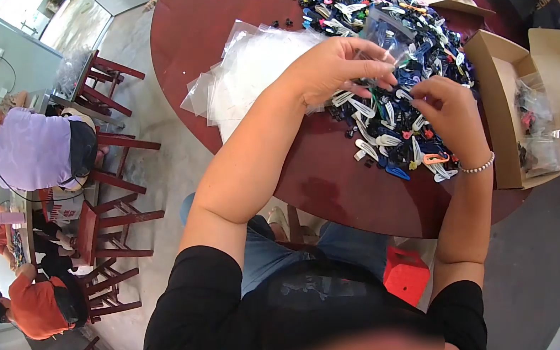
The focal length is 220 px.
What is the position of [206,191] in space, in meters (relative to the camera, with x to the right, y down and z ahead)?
(-0.097, 0.021, 0.279)

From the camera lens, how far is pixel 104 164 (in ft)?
4.02

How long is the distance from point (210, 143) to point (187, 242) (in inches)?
6.53

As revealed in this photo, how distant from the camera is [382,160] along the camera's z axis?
0.31m

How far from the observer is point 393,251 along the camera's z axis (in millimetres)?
976

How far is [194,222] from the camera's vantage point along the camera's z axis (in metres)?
0.28

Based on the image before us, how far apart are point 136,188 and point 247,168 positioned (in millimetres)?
1387

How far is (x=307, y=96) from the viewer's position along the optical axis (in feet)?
0.79

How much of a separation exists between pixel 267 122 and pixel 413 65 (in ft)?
0.82

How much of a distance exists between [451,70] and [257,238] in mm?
659

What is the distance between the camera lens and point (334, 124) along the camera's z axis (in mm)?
326

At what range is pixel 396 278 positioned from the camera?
2.625ft

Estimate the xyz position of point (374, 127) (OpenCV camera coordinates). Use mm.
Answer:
(145, -73, 310)

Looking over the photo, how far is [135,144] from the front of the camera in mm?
1141

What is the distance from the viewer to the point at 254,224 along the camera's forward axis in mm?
816

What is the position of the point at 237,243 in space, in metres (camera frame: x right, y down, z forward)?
(-0.059, 0.095, 0.290)
